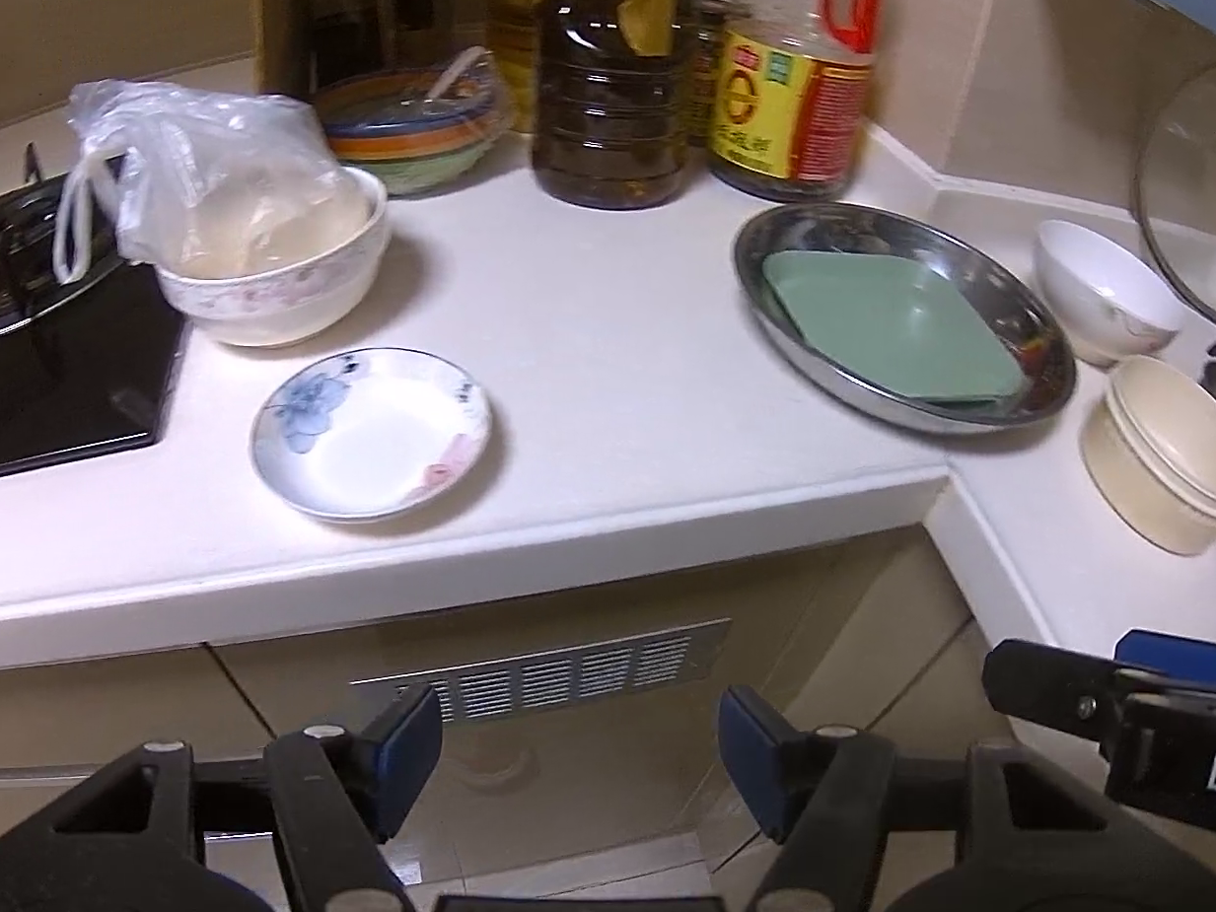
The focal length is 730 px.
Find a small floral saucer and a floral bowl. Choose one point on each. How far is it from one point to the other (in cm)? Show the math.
Small floral saucer: at (373, 433), depth ≈ 32.2 cm
Floral bowl: at (284, 275), depth ≈ 30.5 cm
Difference in the image plane ≈ 8.4 cm
Depth difference = 32.2 - 30.5 = 1.7 cm
Straight-line distance = √(difference in the image plane² + depth difference²) = √(8.4² + 1.7²) = 8.6 cm
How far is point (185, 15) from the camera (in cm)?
52.6
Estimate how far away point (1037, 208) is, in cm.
46.0
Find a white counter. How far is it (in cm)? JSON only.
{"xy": [600, 310], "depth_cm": 39.5}
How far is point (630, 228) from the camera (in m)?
0.458
